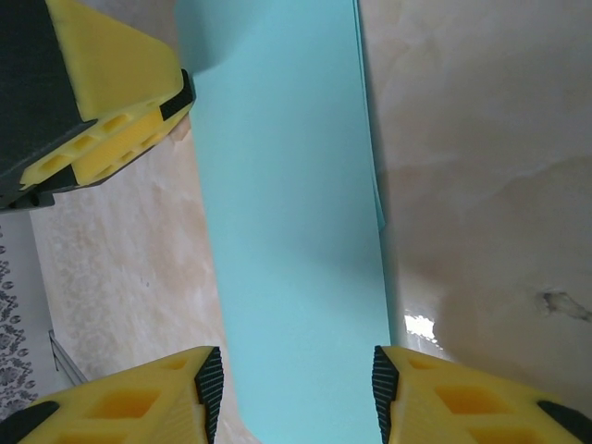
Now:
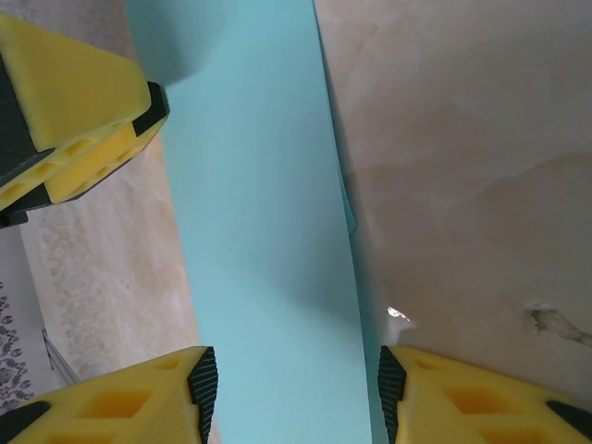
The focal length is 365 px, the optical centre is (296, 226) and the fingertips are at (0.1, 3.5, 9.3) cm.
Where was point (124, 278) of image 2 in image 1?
[144, 276]
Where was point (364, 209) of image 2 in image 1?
[394, 207]
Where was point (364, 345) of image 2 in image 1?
[390, 332]
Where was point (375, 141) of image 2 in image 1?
[406, 145]
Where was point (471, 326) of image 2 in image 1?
[488, 310]
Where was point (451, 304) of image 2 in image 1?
[471, 291]
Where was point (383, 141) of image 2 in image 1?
[413, 144]
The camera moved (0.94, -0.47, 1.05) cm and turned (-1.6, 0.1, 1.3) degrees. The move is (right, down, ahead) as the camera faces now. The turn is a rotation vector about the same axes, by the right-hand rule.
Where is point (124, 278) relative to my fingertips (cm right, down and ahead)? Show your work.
In image 1: (144, 276)
Lens distortion: small
Without the rotation = (144, 276) rotated by (1.6, -0.1, -1.3) degrees = (145, 269)
Parallax in x = 145 - 124 = 21 px
Pixels from centre = 145 - 296 = -151 px
Depth = (focal length * move right - pixels from centre * move ahead) / parallax = (365 * 0.94 - (-151) * 1.05) / 21 = (343.1 - (-158.55)) / 21 = 501.65 / 21 = 23.9 cm
Right of the camera = (x - centre x) * depth / focal length = (124 - 296) * 23.9 / 365 = -11.3 cm
Down from the camera = (y - centre y) * depth / focal length = (278 - 226) * 23.9 / 365 = 3.4 cm
From the fingertips = (right, down, depth) - fingertips = (-11.3, 3.4, 23.9) - (0.1, 3.5, 9.3) = (-11.4, -0.1, 14.6) cm
Between the fingers? no
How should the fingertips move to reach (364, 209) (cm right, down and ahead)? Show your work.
In image 1: (394, 207)
Lens distortion: small
Without the rotation = (394, 207) rotated by (1.6, -0.1, -1.3) degrees = (393, 195)
Parallax in x = 393 - 364 = 29 px
Pixels from centre = 393 - 296 = 97 px
Depth = (focal length * move right - pixels from centre * move ahead) / parallax = (365 * 0.94 - 97 * 1.05) / 29 = (343.1 - 101.85) / 29 = 241.25 / 29 = 8.3 cm
Right of the camera = (x - centre x) * depth / focal length = (364 - 296) * 8.3 / 365 = 1.5 cm
Down from the camera = (y - centre y) * depth / focal length = (209 - 226) * 8.3 / 365 = -0.4 cm
From the fingertips = (right, down, depth) - fingertips = (1.5, -0.4, 8.3) - (0.1, 3.5, 9.3) = (1.4, -3.9, -1.0) cm
Between the fingers? no
